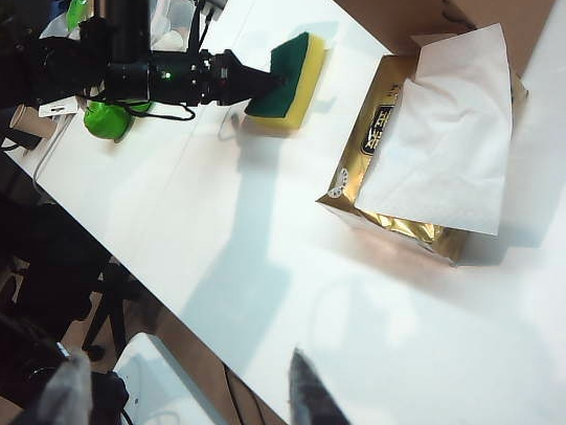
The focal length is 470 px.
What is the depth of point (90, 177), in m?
0.965
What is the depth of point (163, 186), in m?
0.707
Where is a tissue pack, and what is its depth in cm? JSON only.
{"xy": [442, 241], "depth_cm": 30.9}
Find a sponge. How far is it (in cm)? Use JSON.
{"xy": [297, 59], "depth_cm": 53.1}
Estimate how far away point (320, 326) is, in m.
0.395
